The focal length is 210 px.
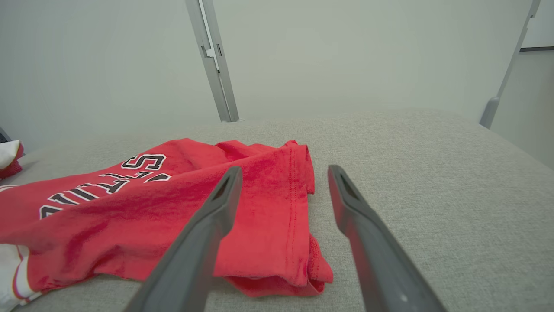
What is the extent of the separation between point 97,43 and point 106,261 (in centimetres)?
80.6

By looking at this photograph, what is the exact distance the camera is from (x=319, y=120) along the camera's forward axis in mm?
431

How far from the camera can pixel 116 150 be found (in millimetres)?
416

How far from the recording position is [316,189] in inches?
10.11

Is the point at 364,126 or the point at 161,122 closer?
the point at 364,126

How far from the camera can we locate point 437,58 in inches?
26.30

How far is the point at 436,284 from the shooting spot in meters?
0.160

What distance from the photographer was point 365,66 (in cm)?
68.7

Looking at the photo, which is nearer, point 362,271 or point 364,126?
point 362,271

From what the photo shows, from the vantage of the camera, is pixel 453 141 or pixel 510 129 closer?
pixel 453 141

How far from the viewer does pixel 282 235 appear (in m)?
0.178

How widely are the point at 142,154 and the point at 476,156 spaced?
18.38 inches

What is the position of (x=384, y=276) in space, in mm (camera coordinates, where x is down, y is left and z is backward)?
(33, -30, -58)

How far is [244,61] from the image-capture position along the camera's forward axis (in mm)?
696

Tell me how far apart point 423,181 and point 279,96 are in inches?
22.83

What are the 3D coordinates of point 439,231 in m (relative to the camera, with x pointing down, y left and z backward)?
(0.071, -0.154, -0.196)

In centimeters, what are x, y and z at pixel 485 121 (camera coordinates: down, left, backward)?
(-12.7, -78.9, -77.3)

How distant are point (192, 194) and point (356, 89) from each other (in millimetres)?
681

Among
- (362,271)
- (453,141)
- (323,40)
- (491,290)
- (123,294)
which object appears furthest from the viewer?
(323,40)

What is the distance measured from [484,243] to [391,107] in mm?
670

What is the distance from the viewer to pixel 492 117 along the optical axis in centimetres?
76.1

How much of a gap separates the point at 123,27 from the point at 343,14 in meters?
0.680

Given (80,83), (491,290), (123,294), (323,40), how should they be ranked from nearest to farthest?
(491,290) → (123,294) → (323,40) → (80,83)
